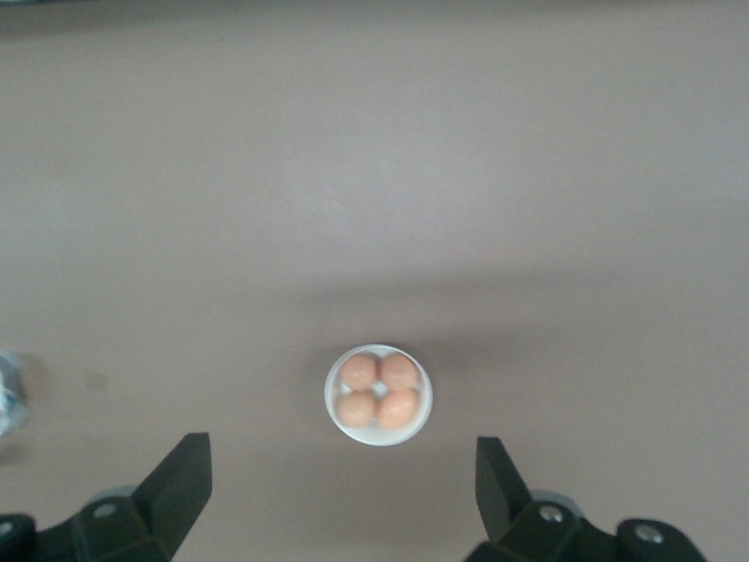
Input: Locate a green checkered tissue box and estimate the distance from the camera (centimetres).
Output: green checkered tissue box not found
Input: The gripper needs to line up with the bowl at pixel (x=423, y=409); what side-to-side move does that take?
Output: right: 6.6 cm
